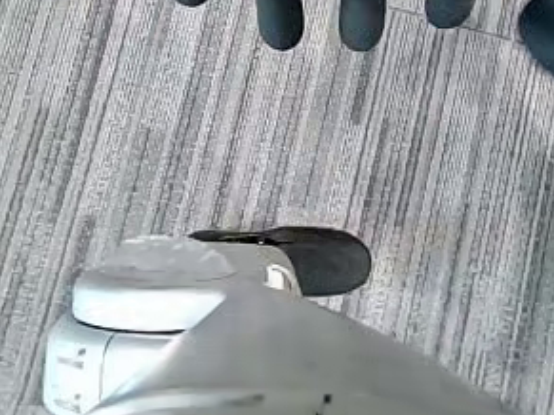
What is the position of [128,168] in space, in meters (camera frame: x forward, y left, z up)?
(0.554, 0.133, 0.037)

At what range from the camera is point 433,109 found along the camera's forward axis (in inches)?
22.27

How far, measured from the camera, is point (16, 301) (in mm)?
552

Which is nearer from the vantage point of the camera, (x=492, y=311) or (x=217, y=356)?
(x=217, y=356)

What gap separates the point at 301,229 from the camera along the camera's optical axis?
1.824 ft

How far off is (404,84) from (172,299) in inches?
15.25

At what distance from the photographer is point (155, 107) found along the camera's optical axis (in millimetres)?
553

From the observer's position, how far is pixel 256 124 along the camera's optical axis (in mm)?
557

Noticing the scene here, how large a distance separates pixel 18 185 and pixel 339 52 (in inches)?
12.38

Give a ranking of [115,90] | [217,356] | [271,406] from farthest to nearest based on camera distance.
[115,90], [217,356], [271,406]

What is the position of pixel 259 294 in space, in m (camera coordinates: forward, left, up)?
(0.237, 0.006, -0.033)

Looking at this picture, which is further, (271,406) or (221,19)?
(221,19)

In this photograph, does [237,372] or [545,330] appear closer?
[237,372]

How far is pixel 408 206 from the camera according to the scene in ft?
1.86

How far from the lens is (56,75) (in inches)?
21.67

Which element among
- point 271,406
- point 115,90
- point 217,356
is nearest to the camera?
point 271,406

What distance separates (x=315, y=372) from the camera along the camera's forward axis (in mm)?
142

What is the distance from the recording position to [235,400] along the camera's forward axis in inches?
5.10

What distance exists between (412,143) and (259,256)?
0.29 meters

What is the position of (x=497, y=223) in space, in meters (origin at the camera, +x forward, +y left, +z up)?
(0.572, -0.217, -0.016)

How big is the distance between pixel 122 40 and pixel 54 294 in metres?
0.23

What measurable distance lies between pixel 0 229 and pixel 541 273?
0.50 m

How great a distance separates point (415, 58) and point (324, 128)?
0.12m
